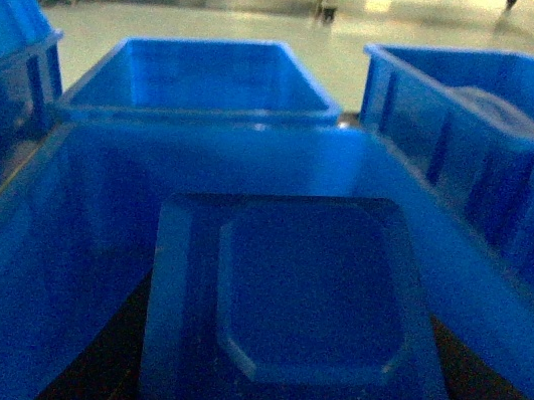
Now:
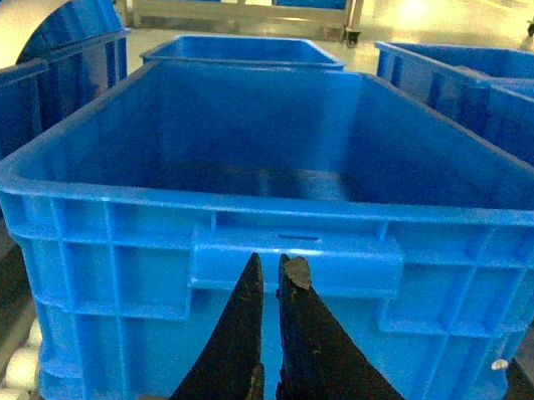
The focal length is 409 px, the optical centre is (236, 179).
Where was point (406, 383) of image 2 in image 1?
out of view
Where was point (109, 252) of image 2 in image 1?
out of view
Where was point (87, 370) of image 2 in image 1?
out of view
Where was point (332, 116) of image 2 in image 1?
[322, 186]
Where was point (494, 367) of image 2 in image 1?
out of view
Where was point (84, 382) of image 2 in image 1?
out of view
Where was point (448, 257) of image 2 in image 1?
out of view
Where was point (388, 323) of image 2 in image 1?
out of view
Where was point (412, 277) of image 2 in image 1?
out of view
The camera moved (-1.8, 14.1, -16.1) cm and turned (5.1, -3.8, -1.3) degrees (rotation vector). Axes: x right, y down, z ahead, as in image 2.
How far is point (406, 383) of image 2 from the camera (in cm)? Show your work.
In image 1: out of view, so can't triangulate
Depth ≈ 25.2 cm
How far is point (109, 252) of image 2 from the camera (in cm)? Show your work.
In image 1: out of view, so can't triangulate
Depth ≈ 21.0 cm
